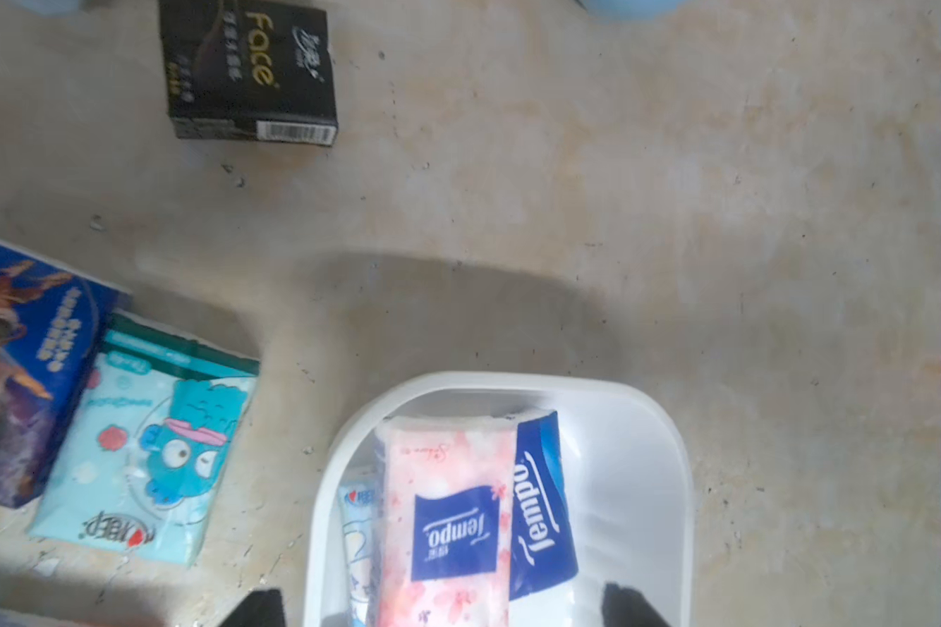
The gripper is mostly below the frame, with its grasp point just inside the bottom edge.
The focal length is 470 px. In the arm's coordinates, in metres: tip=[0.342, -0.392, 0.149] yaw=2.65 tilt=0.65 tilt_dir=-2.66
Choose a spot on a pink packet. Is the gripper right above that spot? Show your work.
Pink packet: pixel (441, 527)
Where the gripper would land: (374, 517)
Offset right in the image ≈ 0.023 m
Offset up in the image ≈ -0.005 m
Image right, in the arm's axes = (cos(yaw), sin(yaw)) = (cos(2.65), sin(2.65)) = (-0.882, 0.472)
Image up, in the arm's axes = (-sin(yaw), cos(yaw)) = (-0.472, -0.882)
Move = offset right × image right + offset up × image up = 0.023 × (-0.882, 0.472) + (-0.005) × (-0.472, -0.882) = (-0.018, 0.015) m
Goal = tip + move = (0.342, -0.392) + (-0.018, 0.015) = (0.324, -0.377) m
Length of the move = √((-0.018)² + 0.015²) = 0.023 m
Lined up (within 0.02 m)? 0.023 ≥ 0.02, so no
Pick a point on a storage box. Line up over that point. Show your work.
Storage box: pixel (671, 446)
Where the gripper would land: (374, 517)
Offset right in the image ≈ 0.128 m
Offset up in the image ≈ 0.014 m
Image right, in the arm's axes = (cos(yaw), sin(yaw)) = (cos(2.65), sin(2.65)) = (-0.882, 0.472)
Image up, in the arm's axes = (-sin(yaw), cos(yaw)) = (-0.472, -0.882)
Move = offset right × image right + offset up × image up = 0.128 × (-0.882, 0.472) + 0.014 × (-0.472, -0.882) = (-0.120, 0.048) m
Goal = tip + move = (0.342, -0.392) + (-0.120, 0.048) = (0.222, -0.344) m
Length of the move = √((-0.120)² + 0.048²) = 0.129 m
Lined up already (within 0.02 m)? 0.129 ≥ 0.02, so no
